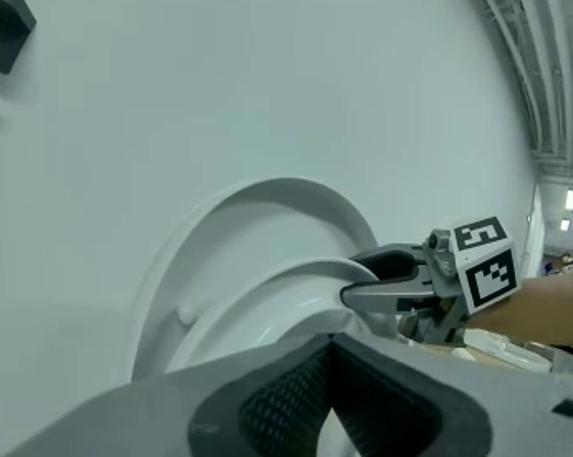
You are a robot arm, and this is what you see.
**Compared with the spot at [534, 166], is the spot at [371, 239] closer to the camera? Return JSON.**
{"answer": true}

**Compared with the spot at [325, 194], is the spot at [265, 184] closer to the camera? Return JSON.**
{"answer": true}

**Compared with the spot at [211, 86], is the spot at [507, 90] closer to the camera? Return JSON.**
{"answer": false}

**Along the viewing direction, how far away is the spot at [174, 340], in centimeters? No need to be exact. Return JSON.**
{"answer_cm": 23}

